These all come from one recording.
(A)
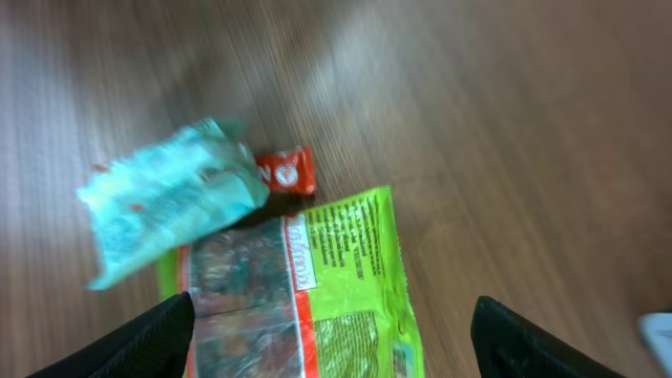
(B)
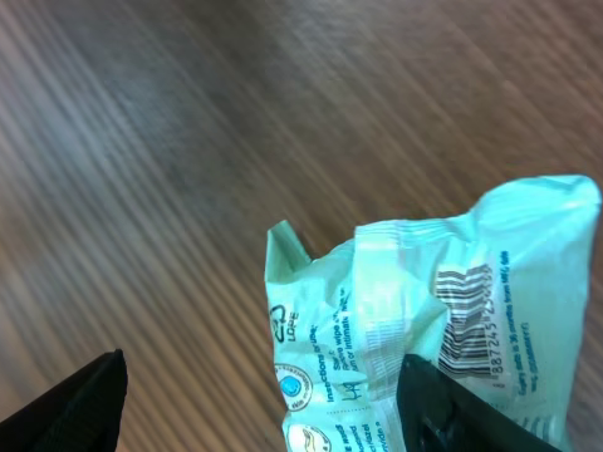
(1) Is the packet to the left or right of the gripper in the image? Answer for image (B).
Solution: right
